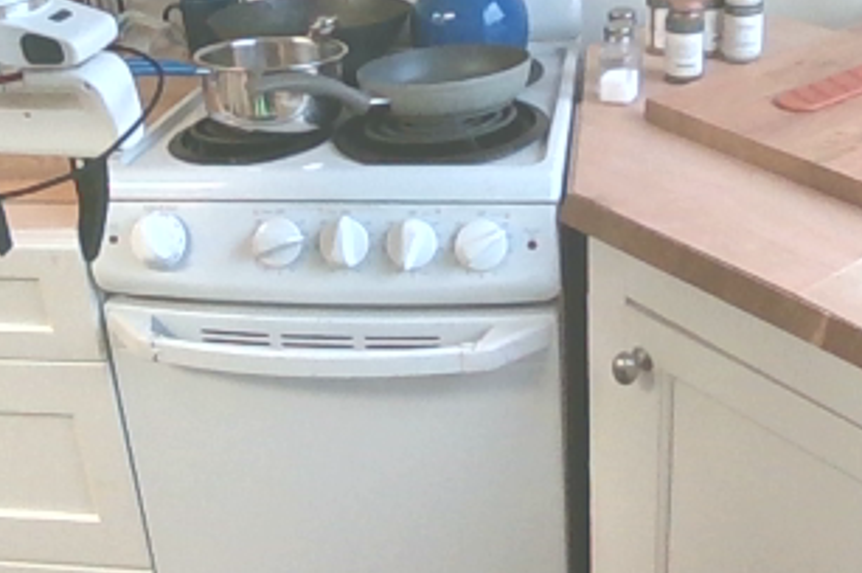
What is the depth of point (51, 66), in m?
0.798
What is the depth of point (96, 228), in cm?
88.9
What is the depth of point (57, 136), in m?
0.841
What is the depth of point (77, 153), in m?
0.845
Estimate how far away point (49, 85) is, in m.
0.822
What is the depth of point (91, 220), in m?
0.877
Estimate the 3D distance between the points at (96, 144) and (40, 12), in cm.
10.5
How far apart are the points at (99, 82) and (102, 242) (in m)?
0.159
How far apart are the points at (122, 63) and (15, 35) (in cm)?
8.0
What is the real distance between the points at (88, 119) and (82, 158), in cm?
4.1
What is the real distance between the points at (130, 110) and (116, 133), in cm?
2.4
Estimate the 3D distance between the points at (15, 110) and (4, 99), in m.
0.013
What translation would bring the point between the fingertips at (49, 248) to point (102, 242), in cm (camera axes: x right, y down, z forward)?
4.8, -0.6, -1.4
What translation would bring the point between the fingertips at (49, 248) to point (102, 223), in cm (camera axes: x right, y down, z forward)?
5.0, -2.2, -2.1
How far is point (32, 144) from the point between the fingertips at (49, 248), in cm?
10.8
